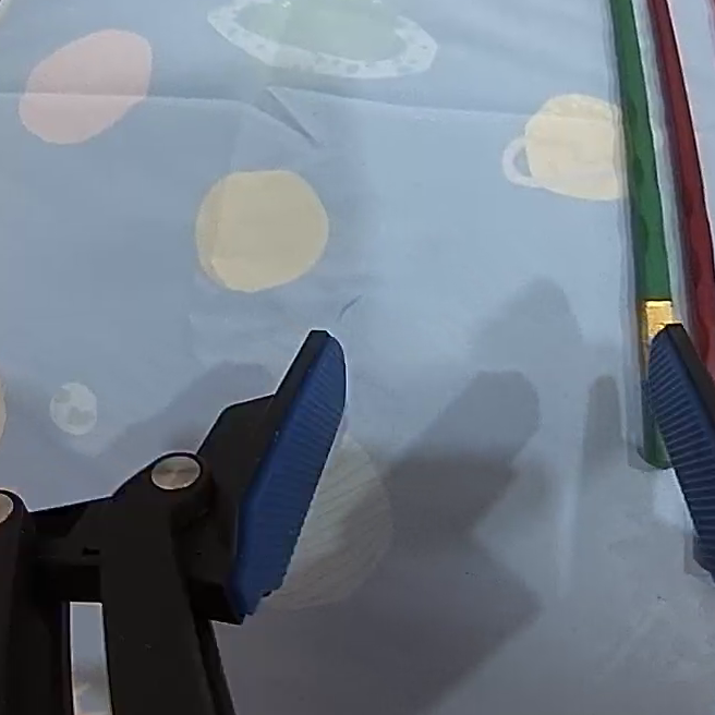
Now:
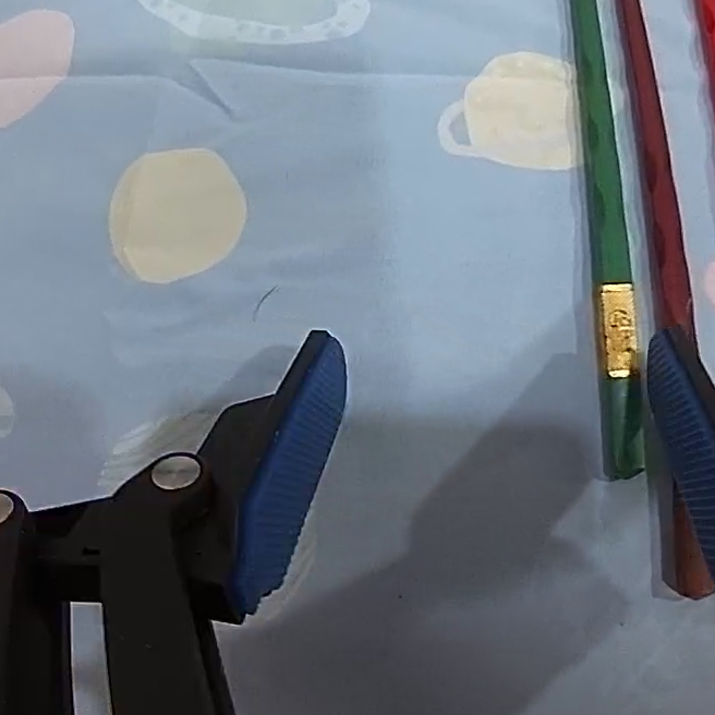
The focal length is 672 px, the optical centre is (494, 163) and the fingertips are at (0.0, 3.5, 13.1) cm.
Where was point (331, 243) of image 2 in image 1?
[407, 260]
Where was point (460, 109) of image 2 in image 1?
[521, 144]
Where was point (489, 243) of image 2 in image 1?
[547, 264]
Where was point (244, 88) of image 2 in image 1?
[323, 117]
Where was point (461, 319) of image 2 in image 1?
[519, 330]
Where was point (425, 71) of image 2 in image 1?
[490, 108]
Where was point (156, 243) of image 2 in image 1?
[242, 255]
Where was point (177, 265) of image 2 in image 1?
[263, 276]
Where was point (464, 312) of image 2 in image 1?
[524, 324]
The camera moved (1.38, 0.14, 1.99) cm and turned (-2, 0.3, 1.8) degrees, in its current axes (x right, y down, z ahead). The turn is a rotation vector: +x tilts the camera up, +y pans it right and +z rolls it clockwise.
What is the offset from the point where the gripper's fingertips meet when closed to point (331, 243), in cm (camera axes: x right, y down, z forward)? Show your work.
Match in image 1: (407, 260)
Lens distortion: small
Without the rotation = (407, 260) rotated by (2, -0.3, -1.8) degrees = (407, 239)
Parallax in x = 407 - 331 = 76 px
Pixels from centre = 407 - 494 = -87 px
Depth = (focal length * move right - pixels from centre * move ahead) / parallax = (672 * 1.38 - (-87) * 1.99) / 76 = (927.36 - (-173.13)) / 76 = 1100.49 / 76 = 14.5 cm
Right of the camera = (x - centre x) * depth / focal length = (331 - 494) * 14.5 / 672 = -3.5 cm
Down from the camera = (y - centre y) * depth / focal length = (243 - 163) * 14.5 / 672 = 1.7 cm
From the fingertips = (right, down, depth) - fingertips = (-3.5, 1.7, 14.5) - (0.0, 3.5, 13.1) = (-3.5, -1.8, 1.4) cm
If I closed now, would that point be between the fingertips? no
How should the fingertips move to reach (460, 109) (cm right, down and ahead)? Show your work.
Match in image 1: (521, 144)
Lens distortion: small
Without the rotation = (521, 144) rotated by (2, -0.3, -1.8) degrees = (517, 120)
Parallax in x = 517 - 460 = 57 px
Pixels from centre = 517 - 494 = 23 px
Depth = (focal length * move right - pixels from centre * move ahead) / parallax = (672 * 1.38 - 23 * 1.99) / 57 = (927.36 - 45.77) / 57 = 881.59 / 57 = 15.5 cm
Right of the camera = (x - centre x) * depth / focal length = (460 - 494) * 15.5 / 672 = -0.8 cm
Down from the camera = (y - centre y) * depth / focal length = (109 - 163) * 15.5 / 672 = -1.2 cm
From the fingertips = (right, down, depth) - fingertips = (-0.8, -1.2, 15.5) - (0.0, 3.5, 13.1) = (-0.8, -4.7, 2.4) cm
If I closed now, would that point be between the fingertips? no
